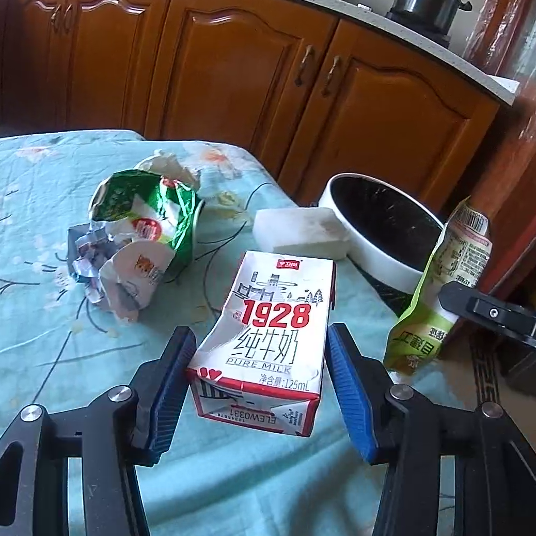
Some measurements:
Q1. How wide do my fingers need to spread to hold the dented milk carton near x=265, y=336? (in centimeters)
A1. Roughly 4 cm.

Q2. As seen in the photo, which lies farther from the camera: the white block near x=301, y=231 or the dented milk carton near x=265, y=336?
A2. The white block.

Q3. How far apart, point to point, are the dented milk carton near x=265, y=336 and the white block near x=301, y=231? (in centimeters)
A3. Roughly 21 cm.

